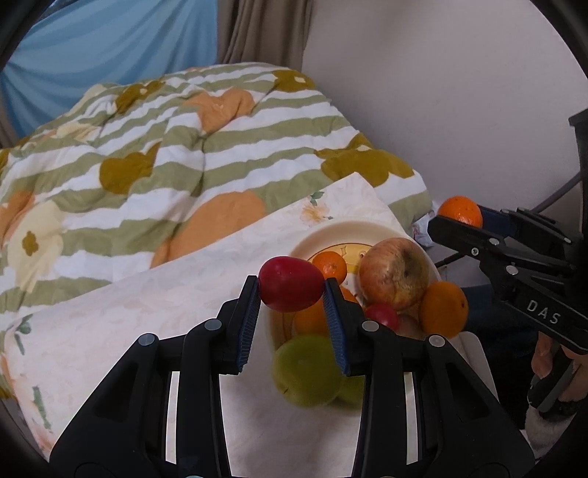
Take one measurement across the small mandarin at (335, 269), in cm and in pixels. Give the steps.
Physical size ≈ 3.4 cm
Endpoints: (320, 252), (344, 280)
Size in the image = √((344 − 320)² + (280 − 252)²) = 37 px
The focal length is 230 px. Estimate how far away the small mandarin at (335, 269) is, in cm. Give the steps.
Depth = focal length × physical size / size in the image = 230 × 3.4 / 37 = 21.1 cm
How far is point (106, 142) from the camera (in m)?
0.51
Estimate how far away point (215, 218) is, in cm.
40.2
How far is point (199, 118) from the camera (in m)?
0.54
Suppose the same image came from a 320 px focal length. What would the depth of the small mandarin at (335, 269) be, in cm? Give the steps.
Depth = focal length × physical size / size in the image = 320 × 3.4 / 37 = 29.4 cm
